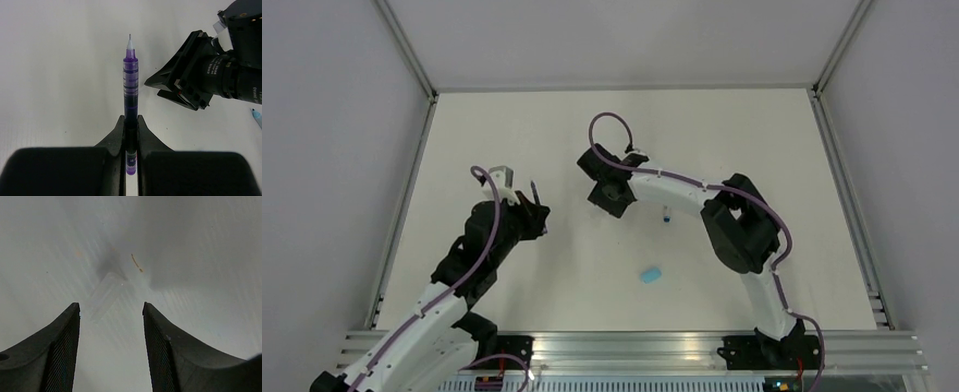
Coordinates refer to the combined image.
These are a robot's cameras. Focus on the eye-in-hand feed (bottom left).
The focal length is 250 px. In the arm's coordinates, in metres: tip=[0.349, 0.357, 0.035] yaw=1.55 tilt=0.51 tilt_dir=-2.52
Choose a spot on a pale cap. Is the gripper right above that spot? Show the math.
Pale cap: at (105, 291)
Spot straight below the gripper: (121, 289)
Error right in the image ~ -0.011 m
Error up in the image ~ -0.002 m
Image right, in the arm's axes = (cos(yaw), sin(yaw)) = (cos(1.55), sin(1.55)) = (0.021, 1.000)
Image up, in the arm's axes = (-sin(yaw), cos(yaw)) = (-1.000, 0.021)
Move = error right * image right + error up * image up = -0.011 * (0.021, 1.000) + (-0.002) * (-1.000, 0.021) = (0.002, -0.011) m
New position = tip + move = (0.349, 0.357) + (0.002, -0.011) = (0.351, 0.346) m
Distance to move = sqrt(0.002**2 + (-0.011)**2) = 0.011 m
Lined up (within 0.02 m)? 0.011 < 0.02, so yes
